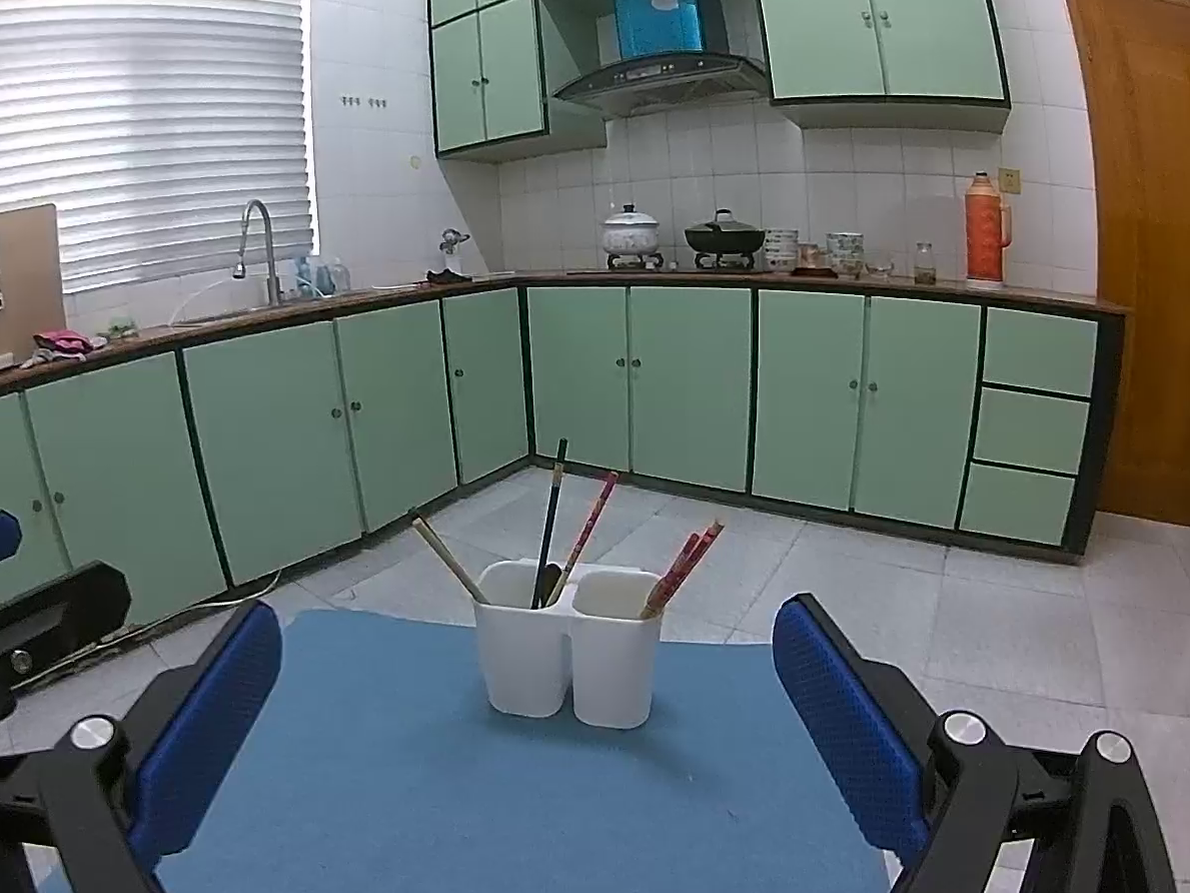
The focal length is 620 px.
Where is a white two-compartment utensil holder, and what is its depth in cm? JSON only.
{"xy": [589, 645], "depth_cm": 44.3}
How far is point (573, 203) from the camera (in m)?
2.735
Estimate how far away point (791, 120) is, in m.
1.861
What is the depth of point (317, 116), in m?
2.102
